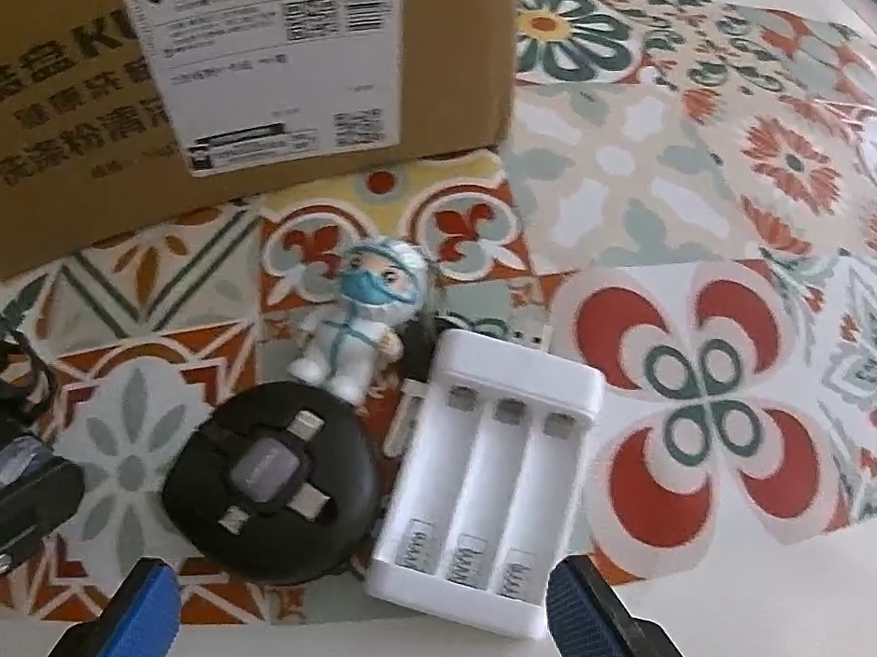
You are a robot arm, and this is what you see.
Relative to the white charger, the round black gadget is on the left in the image.
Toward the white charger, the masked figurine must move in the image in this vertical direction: down.
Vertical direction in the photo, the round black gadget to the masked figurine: up.
